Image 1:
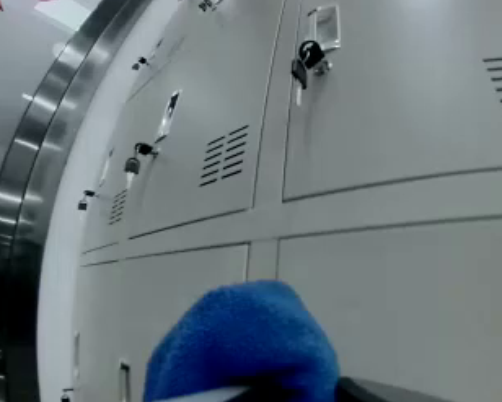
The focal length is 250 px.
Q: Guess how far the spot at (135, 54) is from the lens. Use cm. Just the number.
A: 84.0
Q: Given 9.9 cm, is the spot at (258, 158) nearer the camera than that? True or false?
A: False.
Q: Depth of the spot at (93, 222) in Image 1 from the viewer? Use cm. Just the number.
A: 56.2
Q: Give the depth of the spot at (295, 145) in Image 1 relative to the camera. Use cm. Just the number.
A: 21.6
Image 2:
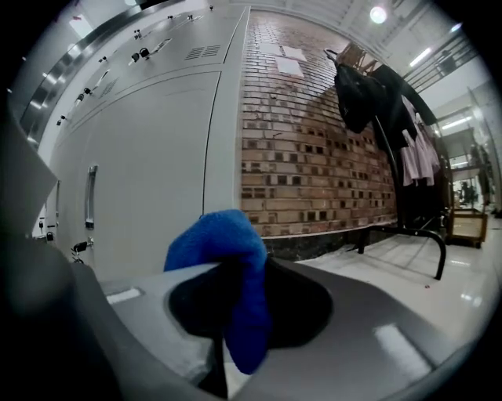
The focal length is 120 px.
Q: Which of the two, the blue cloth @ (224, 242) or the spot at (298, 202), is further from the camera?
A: spot at (298, 202)
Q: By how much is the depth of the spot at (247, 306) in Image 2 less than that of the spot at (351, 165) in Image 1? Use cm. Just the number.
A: 8.8
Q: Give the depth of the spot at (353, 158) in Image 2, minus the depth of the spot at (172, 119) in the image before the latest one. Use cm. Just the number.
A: 19.8
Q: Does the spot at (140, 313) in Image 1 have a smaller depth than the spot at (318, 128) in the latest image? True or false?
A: True.
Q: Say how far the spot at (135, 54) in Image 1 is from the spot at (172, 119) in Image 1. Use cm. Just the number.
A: 62.9
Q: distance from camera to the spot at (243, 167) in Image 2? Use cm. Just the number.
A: 56.2
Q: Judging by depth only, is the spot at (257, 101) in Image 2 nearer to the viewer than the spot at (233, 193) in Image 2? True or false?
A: False.
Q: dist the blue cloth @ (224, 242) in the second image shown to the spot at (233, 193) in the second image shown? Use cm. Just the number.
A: 5.0
